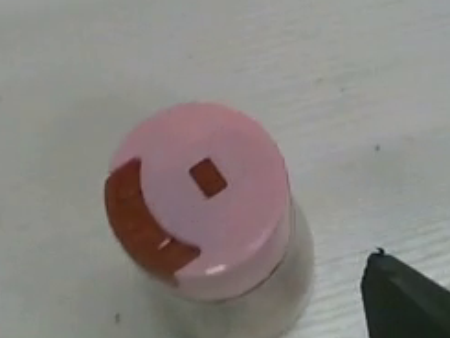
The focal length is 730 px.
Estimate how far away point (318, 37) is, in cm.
30.8
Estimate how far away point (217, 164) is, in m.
0.182
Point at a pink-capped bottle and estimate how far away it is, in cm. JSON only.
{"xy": [202, 212], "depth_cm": 17.8}
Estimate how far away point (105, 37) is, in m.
0.321
